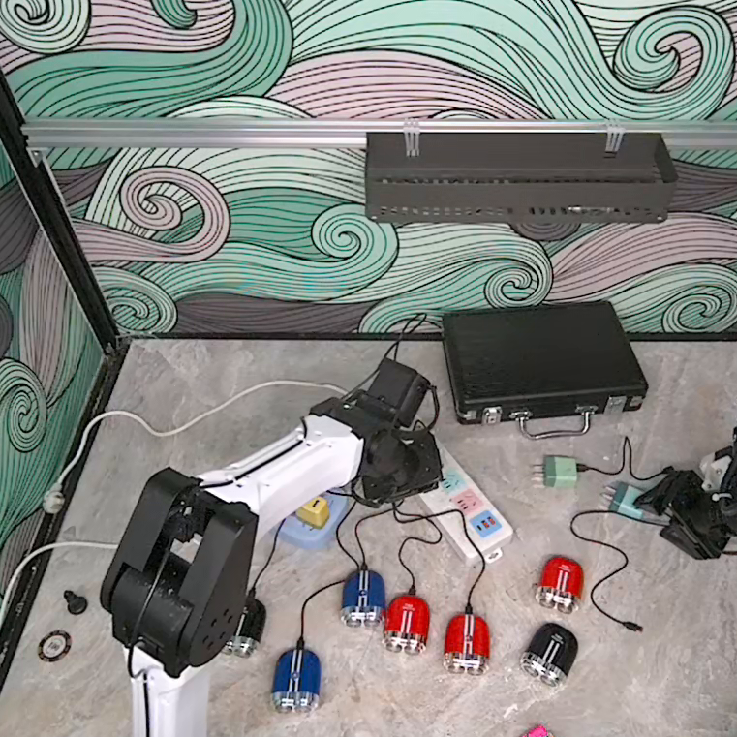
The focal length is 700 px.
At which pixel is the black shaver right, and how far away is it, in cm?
(552, 651), 85.2 cm
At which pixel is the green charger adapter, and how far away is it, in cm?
(554, 471), 103.3 cm
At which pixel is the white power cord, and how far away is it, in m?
(51, 501), 1.054 m
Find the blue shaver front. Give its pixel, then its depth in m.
(295, 675), 0.834 m
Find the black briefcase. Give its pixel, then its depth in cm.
(583, 352), 116.1 cm
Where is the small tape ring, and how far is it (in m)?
(54, 646), 0.884 m
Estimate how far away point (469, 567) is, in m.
0.95
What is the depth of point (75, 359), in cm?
116.8
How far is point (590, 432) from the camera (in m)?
1.10
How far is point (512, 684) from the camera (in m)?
0.86
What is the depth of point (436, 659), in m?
0.87
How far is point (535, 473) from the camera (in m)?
1.05
